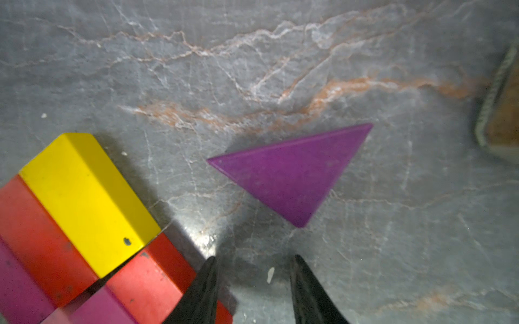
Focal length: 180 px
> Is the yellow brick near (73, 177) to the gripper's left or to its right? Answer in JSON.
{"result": "left"}
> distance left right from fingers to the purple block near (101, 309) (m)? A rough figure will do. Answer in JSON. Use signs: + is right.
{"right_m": -0.08}
